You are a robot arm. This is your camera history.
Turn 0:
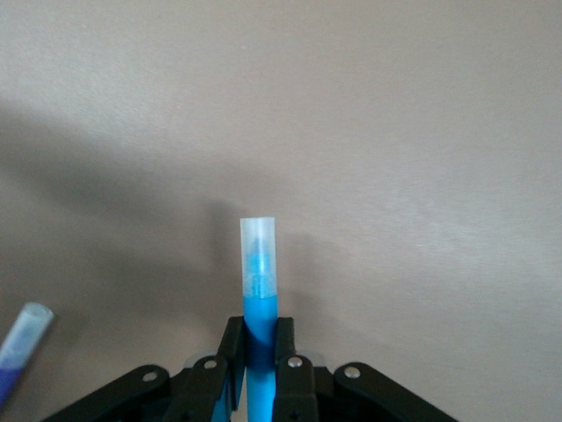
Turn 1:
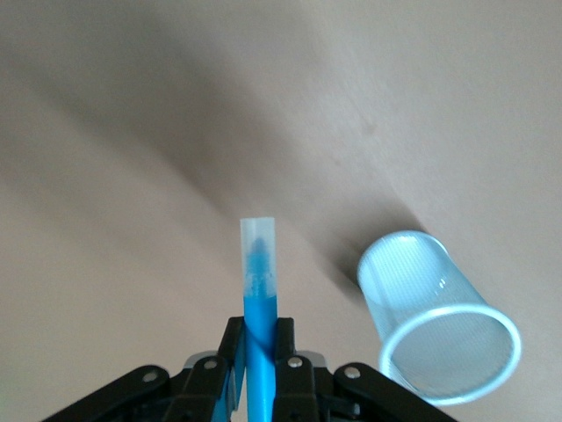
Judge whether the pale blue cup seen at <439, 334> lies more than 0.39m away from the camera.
no

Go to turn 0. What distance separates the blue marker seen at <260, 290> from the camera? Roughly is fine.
about 0.14m

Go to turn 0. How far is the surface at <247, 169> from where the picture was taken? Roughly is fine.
about 0.20m

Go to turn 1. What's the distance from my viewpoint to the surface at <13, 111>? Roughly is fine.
about 0.25m

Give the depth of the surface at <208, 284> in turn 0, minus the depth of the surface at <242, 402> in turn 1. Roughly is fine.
-0.16m

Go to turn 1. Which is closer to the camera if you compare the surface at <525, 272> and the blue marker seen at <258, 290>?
the blue marker seen at <258, 290>

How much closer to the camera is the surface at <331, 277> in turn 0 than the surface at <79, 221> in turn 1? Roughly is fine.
0.08m

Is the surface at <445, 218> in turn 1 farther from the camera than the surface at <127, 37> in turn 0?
yes

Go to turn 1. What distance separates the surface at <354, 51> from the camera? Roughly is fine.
about 0.23m

